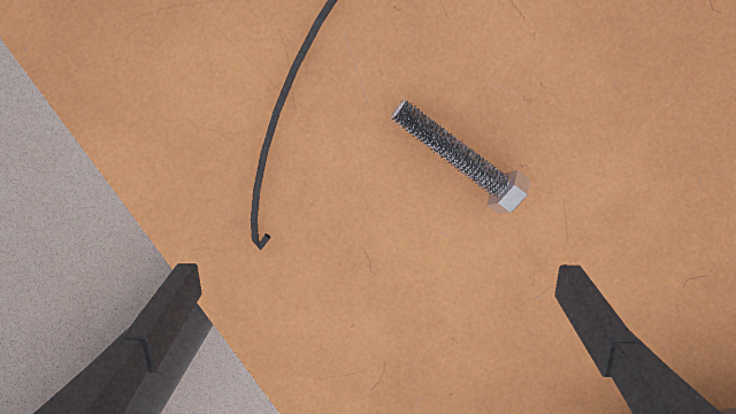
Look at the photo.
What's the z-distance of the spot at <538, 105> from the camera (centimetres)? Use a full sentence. The spot at <538, 105> appears at a camera distance of 22.6 centimetres.
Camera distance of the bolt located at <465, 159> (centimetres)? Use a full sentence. Relative to the camera, the bolt located at <465, 159> sits at a depth of 22.2 centimetres.
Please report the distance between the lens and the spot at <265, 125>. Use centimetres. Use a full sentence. From the viewpoint of this photo, the spot at <265, 125> is 23.5 centimetres away.
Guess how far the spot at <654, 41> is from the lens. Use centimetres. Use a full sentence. The camera sees the spot at <654, 41> at a depth of 21.4 centimetres.
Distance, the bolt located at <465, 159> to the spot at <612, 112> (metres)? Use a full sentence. The segment joining the bolt located at <465, 159> and the spot at <612, 112> has a length of 0.071 metres.
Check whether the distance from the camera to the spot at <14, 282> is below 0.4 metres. No
